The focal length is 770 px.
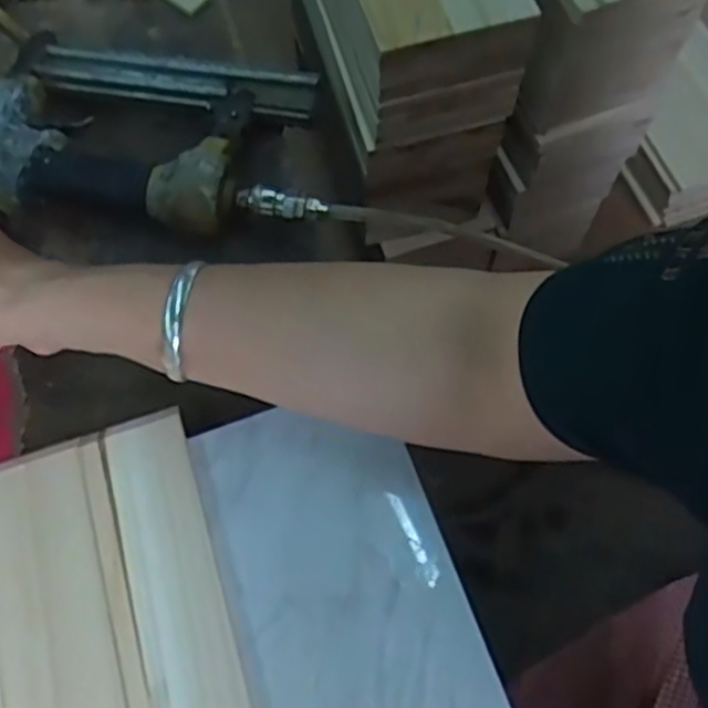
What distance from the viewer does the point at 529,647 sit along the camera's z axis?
1.094m

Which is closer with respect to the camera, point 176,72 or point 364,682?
point 364,682

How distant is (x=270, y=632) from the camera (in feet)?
1.342

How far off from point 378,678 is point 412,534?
7.0 centimetres

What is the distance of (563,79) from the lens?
510 millimetres

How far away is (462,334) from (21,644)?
10.65 inches

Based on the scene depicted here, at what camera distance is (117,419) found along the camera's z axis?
1.501ft

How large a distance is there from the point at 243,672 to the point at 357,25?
0.377 meters

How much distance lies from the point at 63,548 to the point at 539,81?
0.410m

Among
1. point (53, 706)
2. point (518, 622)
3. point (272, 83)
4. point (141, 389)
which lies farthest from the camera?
point (518, 622)

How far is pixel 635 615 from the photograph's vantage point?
511mm

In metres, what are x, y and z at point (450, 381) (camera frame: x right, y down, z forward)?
(0.041, 0.011, 0.332)

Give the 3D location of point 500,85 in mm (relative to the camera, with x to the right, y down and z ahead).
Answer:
(96, -177, 496)

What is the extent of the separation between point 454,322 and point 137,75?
0.319 meters

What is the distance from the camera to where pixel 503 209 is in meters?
0.673

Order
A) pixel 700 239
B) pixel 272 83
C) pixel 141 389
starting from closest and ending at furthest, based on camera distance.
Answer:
1. pixel 700 239
2. pixel 141 389
3. pixel 272 83

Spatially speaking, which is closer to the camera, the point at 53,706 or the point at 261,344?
the point at 261,344

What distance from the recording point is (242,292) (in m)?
0.369

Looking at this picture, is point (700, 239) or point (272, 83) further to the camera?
point (272, 83)

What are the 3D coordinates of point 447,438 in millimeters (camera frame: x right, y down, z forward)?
(43, 38, 359)

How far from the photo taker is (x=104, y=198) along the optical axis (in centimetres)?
48.3

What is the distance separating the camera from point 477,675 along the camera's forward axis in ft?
1.311

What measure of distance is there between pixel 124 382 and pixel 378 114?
9.13 inches
